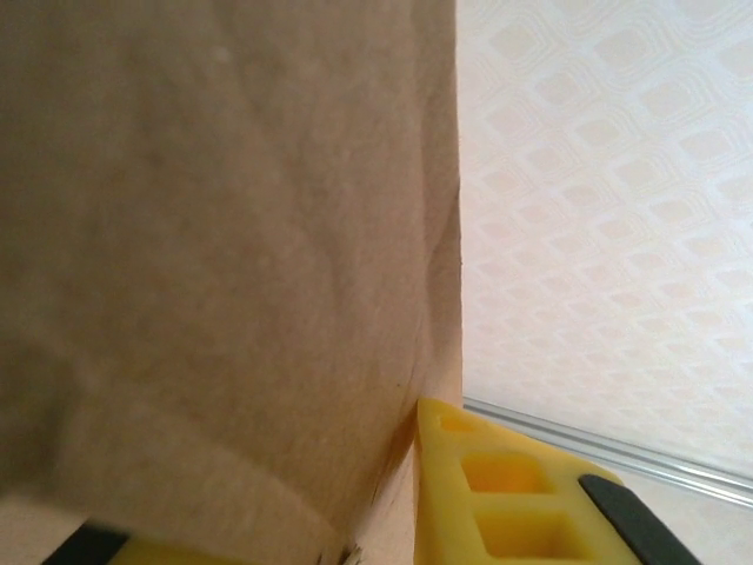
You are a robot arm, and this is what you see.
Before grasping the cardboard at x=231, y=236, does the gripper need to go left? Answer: yes
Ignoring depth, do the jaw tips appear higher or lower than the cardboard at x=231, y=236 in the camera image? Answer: lower
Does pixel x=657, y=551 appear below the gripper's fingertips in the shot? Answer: yes
